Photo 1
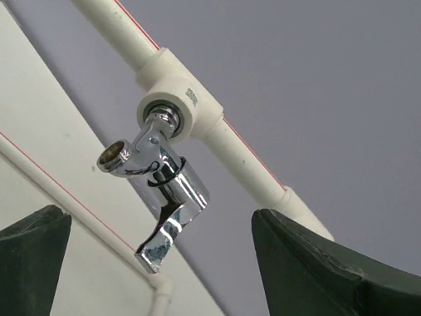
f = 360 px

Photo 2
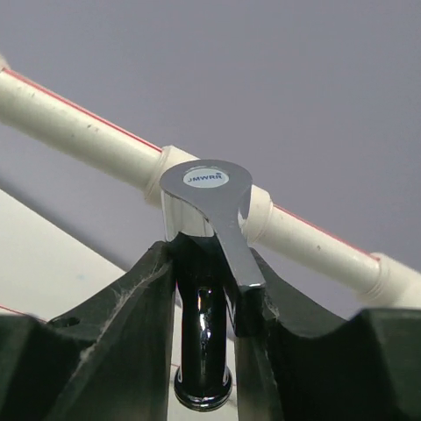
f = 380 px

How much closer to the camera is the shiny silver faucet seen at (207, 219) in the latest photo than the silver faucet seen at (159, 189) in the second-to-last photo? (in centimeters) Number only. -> 8.2
